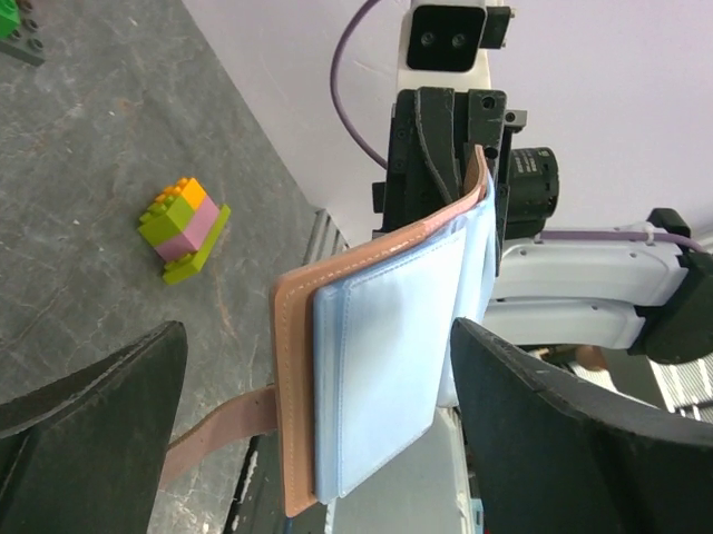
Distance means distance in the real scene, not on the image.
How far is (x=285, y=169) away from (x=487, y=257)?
0.525m

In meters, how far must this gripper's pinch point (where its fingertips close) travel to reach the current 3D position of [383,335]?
0.023

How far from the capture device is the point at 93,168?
0.341 meters

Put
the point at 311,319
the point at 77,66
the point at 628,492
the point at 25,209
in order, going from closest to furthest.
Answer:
the point at 628,492, the point at 311,319, the point at 25,209, the point at 77,66

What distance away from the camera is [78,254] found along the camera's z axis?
301 millimetres

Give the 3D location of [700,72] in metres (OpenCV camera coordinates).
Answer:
(0.432, -0.245, 0.634)

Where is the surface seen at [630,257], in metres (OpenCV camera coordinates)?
(0.230, -0.008, 0.421)

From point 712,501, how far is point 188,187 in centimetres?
39.0

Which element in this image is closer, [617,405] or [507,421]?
[617,405]

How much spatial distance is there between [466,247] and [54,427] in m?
0.142

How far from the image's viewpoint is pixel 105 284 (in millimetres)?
312

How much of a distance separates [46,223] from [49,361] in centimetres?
8.9

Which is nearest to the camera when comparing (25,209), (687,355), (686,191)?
(25,209)

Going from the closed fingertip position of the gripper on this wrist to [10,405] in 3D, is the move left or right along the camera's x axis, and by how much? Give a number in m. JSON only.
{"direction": "left", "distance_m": 0.049}

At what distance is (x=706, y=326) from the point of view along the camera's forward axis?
0.444 m

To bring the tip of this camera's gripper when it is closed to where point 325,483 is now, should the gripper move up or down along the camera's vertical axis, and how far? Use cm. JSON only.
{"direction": "down", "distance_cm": 5.7}

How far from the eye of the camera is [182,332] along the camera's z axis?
140mm

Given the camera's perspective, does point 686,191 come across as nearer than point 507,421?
No

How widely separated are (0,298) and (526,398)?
0.882 ft

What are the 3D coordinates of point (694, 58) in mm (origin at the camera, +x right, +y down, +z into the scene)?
(418, -259, 624)

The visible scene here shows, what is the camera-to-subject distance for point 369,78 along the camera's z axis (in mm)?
658

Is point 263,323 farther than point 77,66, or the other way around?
point 263,323

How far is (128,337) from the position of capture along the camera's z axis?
314mm

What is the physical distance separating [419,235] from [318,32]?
0.566m

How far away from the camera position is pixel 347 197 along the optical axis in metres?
0.749

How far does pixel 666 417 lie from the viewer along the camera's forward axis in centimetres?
7.7

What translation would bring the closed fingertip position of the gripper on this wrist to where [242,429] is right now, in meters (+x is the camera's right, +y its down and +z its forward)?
(-0.027, 0.038, 0.015)
